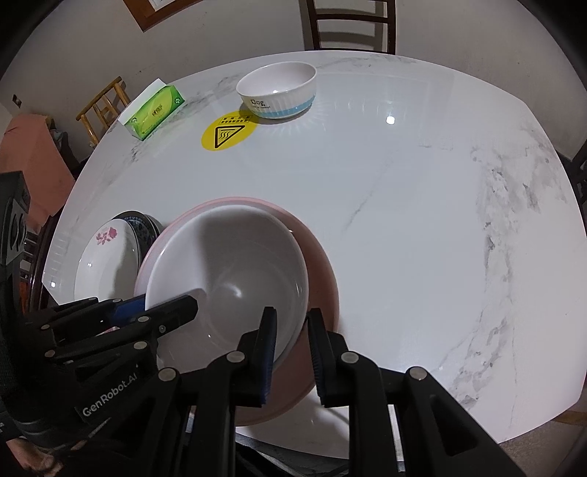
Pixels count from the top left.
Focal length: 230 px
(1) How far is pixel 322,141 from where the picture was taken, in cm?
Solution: about 25.8 cm
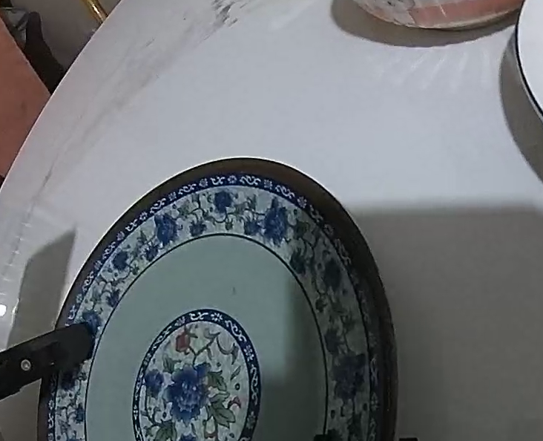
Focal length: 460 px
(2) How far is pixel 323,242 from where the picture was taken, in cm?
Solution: about 14.9 cm
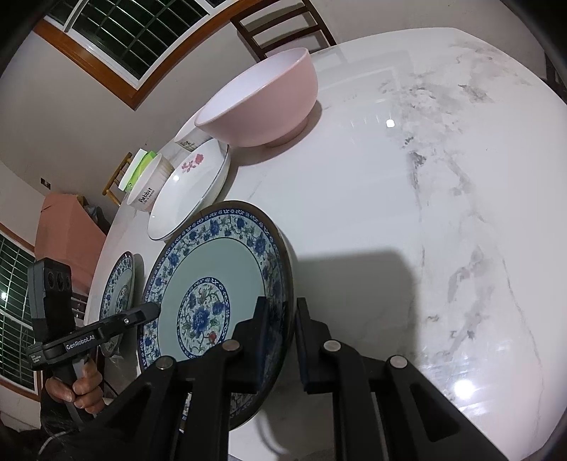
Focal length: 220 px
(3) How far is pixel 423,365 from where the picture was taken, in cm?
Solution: about 8.4 cm
